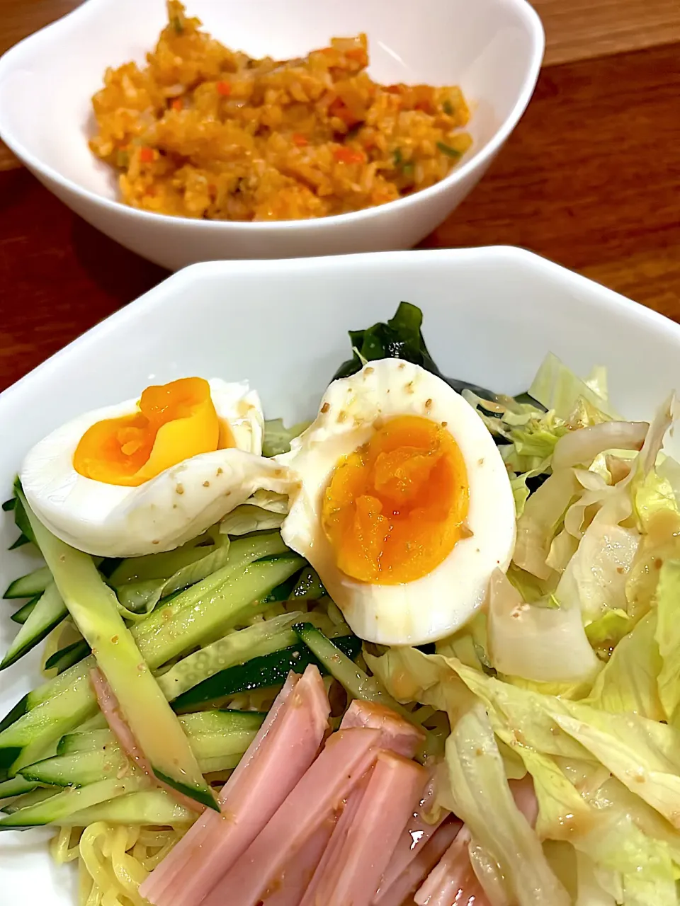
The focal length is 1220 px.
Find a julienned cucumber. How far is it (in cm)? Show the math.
Location: (122, 664)
Endpoints: (21, 492), (214, 808)
Apparent size = sqrt((214 - 21)^2 + (808 - 492)^2) = 370 px
Real size ≈ 6.8 cm
Depth = focal length * real size / apparent size = 1220 * 6.8 / 370 = 22.4 cm
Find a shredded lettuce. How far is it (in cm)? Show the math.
Location: (537, 638)
Endpoints: (489, 604), (593, 677)
Apparent size = sqrt((593 - 489)^2 + (677 - 604)^2) = 127 px
Real size ≈ 2.2 cm
Depth = focal length * real size / apparent size = 1220 * 2.2 / 127 = 21.1 cm
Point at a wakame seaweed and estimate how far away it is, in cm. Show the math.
Location: (400, 347)
Endpoints: (349, 333), (494, 394)
Apparent size = sqrt((494 - 349)^2 + (394 - 333)^2) = 157 px
Real size ≈ 3.3 cm
Depth = focal length * real size / apparent size = 1220 * 3.3 / 157 = 25.6 cm
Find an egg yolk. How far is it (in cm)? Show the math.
Location: (398, 503)
Endpoints: (360, 579), (436, 423)
Apparent size = sqrt((436 - 360)^2 + (579 - 423)^2) = 174 px
Real size ≈ 3.2 cm
Depth = focal length * real size / apparent size = 1220 * 3.2 / 174 = 22.4 cm
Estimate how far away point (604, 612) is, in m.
0.22
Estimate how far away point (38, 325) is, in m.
0.30
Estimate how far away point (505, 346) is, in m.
0.27
